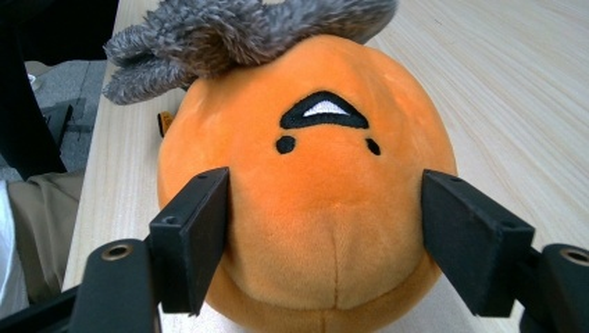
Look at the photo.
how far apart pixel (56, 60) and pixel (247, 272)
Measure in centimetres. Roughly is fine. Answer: 151 cm.
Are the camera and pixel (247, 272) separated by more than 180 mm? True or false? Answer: False.
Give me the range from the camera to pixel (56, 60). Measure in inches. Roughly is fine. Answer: 47 in.
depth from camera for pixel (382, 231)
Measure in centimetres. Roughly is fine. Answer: 8 cm.
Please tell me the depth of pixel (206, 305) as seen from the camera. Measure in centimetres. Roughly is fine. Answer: 14 cm.
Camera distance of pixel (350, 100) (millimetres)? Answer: 92 mm.
